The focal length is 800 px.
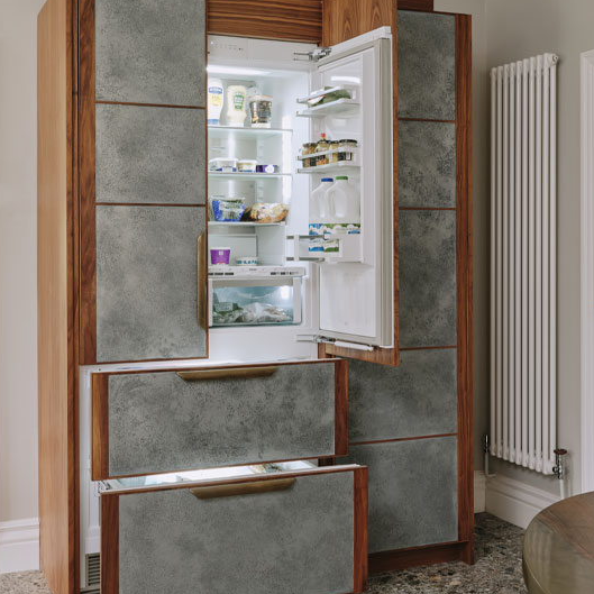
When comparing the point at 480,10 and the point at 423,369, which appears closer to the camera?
the point at 423,369

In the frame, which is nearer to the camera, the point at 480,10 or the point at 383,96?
the point at 383,96

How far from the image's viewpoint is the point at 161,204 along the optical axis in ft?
9.04

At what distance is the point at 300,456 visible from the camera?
287 centimetres

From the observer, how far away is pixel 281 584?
270 cm

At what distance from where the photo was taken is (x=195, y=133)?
9.18ft

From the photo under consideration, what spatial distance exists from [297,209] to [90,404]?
42.4 inches

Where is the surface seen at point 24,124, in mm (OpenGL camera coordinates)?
(-1104, 699, -3232)

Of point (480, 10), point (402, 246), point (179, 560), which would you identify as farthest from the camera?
point (480, 10)

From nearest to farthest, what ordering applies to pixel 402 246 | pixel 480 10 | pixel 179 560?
pixel 179 560 < pixel 402 246 < pixel 480 10

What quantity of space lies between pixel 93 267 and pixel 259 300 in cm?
69

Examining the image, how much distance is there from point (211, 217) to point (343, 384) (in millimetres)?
790

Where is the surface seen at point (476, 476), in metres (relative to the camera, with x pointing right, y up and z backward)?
(0.90, -0.91, -4.06)

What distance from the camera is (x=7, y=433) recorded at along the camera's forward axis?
3254 mm

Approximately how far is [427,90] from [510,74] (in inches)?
31.3

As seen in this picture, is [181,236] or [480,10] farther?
[480,10]

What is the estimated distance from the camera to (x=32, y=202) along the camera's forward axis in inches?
128

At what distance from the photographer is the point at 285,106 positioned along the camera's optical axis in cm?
315

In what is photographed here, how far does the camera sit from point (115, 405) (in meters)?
2.61

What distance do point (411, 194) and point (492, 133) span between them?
3.15 ft

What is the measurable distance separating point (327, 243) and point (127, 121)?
0.81 meters

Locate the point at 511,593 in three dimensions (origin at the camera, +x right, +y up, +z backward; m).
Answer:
(0.81, -1.12, -3.04)

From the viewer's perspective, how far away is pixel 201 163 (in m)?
2.81
